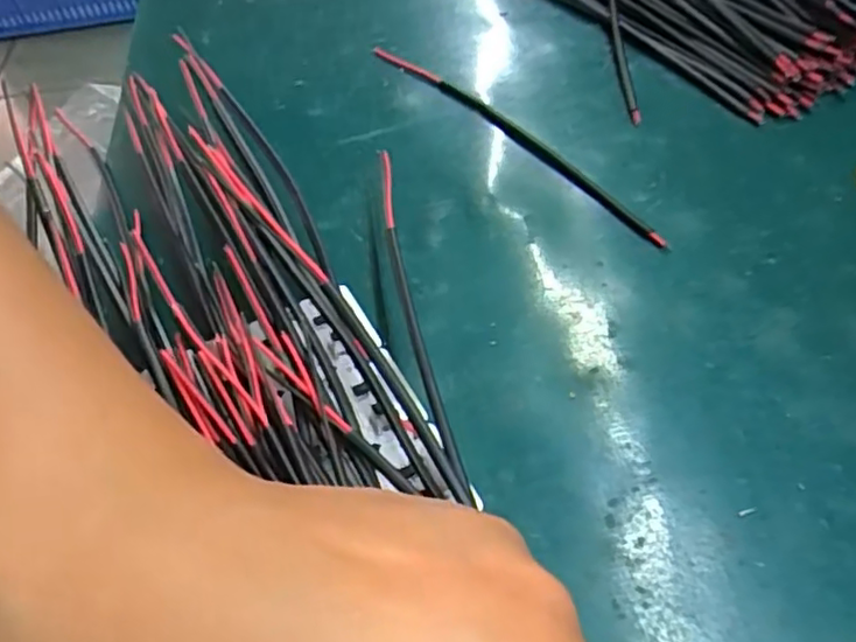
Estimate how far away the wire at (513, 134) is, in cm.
33.0
